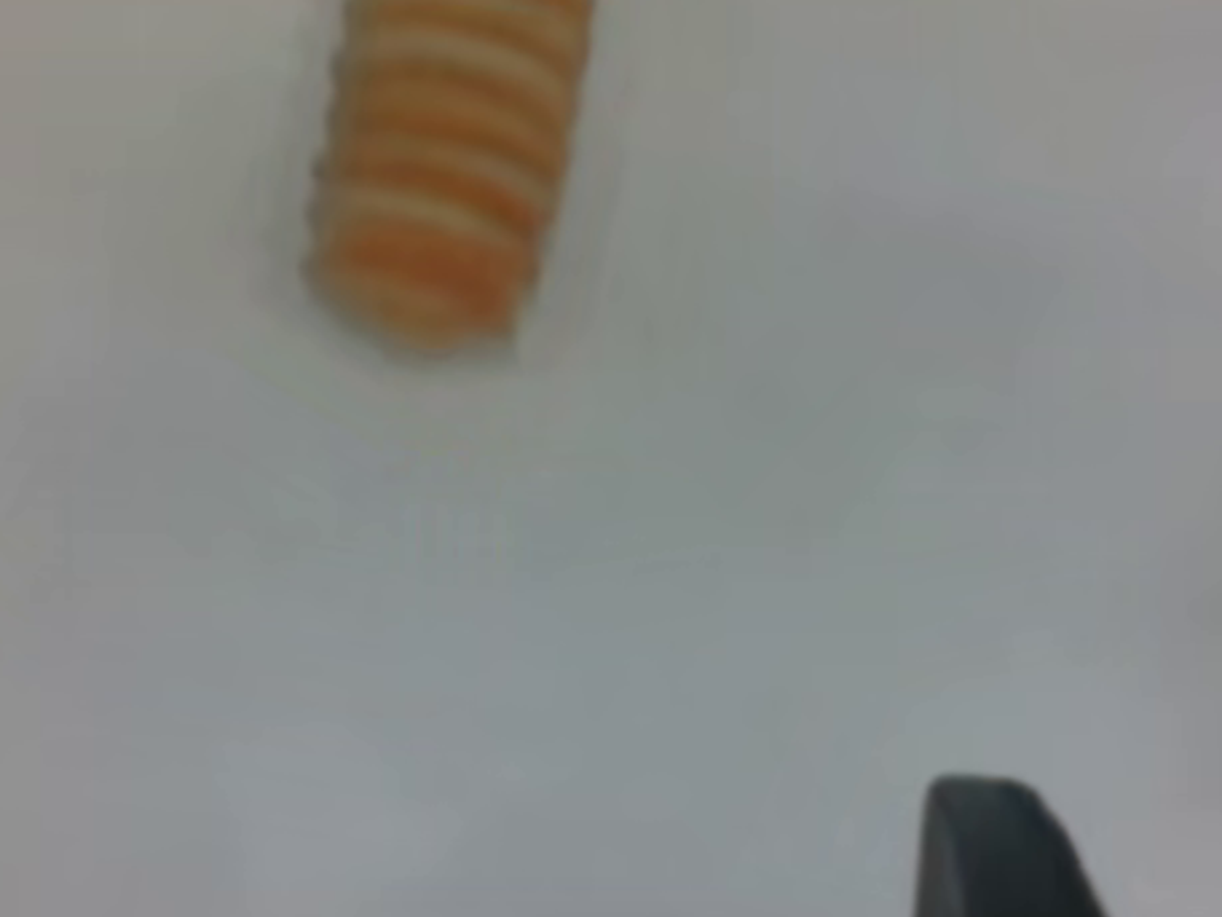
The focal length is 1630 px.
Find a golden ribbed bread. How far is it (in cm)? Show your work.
Pixel: (467, 14)
Edge pixels: (336, 68), (573, 111)
Apparent span = sqrt((573 - 336)**2 + (111 - 68)**2) = 241 px
True span ~ 6.1 cm
Distance from the camera = focal length * true span / apparent span = 1630 * 6.1 / 241 = 41.3 cm
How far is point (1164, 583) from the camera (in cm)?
42.4
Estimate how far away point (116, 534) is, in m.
0.398
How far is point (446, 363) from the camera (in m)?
0.421
